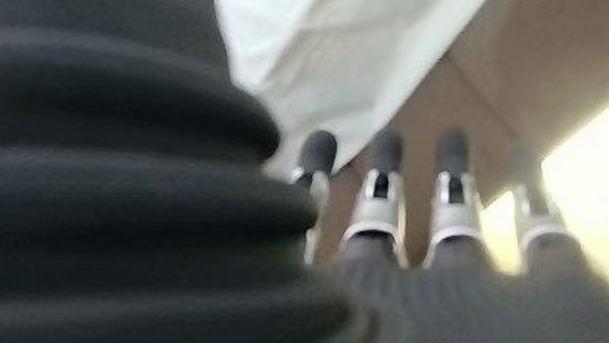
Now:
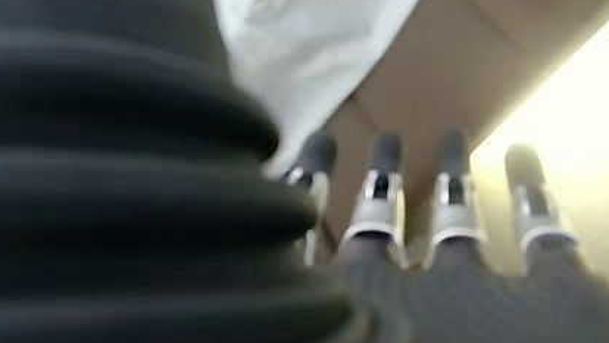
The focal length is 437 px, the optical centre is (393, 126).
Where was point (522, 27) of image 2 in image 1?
[522, 114]
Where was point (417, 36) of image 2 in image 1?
[419, 111]
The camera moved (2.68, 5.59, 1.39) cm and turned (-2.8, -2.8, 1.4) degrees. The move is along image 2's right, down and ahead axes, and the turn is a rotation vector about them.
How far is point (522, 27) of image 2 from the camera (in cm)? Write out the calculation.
Same point in image 1: (522, 114)
Lens distortion: small
With the camera's turn undone = (522, 114) rotated by (2.8, 2.8, -1.4) degrees = (545, 89)
Shift in y = 89 - 27 = 62 px
Pixels from centre = 89 - 126 = -37 px
Depth = (focal length * move down - pixels from centre * move ahead) / shift = (437 * 5.59 - (-37) * 1.39) / 62 = (2442.83 - (-51.43)) / 62 = 2494.26 / 62 = 40.2 cm
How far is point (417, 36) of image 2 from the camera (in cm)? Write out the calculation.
Same point in image 1: (419, 111)
Lens distortion: small
With the camera's turn undone = (419, 111) rotated by (2.8, 2.8, -1.4) degrees = (440, 89)
Shift in y = 89 - 36 = 53 px
Pixels from centre = 89 - 126 = -37 px
Depth = (focal length * move down - pixels from centre * move ahead) / shift = (437 * 5.59 - (-37) * 1.39) / 53 = (2442.83 - (-51.43)) / 53 = 2494.26 / 53 = 47.1 cm
